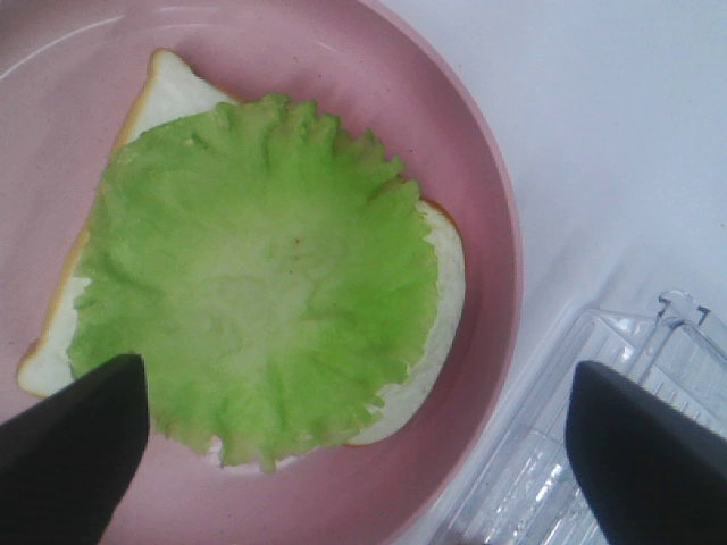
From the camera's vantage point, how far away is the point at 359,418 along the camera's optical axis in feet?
0.641

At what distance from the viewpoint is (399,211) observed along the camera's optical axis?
19.2 centimetres

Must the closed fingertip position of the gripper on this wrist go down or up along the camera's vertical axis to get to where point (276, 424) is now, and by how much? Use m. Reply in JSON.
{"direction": "down", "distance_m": 0.025}

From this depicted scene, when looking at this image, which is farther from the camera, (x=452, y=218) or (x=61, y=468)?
(x=452, y=218)

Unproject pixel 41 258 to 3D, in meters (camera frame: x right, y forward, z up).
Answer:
(-0.097, 0.172, -0.002)

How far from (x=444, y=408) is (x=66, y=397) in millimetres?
151

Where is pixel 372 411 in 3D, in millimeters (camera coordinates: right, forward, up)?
(3, 200, -56)

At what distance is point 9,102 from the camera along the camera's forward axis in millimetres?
164

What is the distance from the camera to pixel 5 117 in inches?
6.45

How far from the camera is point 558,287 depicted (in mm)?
253

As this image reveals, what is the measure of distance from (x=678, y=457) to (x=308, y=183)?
4.97 inches

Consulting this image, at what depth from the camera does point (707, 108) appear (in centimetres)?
26.9

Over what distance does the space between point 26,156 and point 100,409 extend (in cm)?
10.4

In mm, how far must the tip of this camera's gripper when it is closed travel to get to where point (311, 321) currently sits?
69

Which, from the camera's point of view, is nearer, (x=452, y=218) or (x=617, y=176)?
(x=452, y=218)

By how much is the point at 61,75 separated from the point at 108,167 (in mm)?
32

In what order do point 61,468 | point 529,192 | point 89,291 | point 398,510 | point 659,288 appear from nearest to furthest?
point 61,468 → point 89,291 → point 398,510 → point 529,192 → point 659,288

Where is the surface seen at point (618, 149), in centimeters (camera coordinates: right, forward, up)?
(11.3, 25.4, 4.6)

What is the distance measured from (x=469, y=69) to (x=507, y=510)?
192 millimetres

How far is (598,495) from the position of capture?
110 mm

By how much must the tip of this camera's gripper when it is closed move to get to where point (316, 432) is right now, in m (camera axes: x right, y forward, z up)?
(-0.016, 0.070, -0.029)

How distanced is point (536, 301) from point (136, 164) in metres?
0.172

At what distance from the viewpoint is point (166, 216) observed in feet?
0.547

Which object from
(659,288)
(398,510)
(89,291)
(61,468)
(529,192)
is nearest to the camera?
(61,468)

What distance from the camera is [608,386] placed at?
0.106 meters

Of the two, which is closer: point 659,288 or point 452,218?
point 452,218

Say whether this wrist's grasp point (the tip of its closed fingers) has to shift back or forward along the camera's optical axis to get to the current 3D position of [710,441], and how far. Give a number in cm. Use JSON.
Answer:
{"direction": "back", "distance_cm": 3.1}
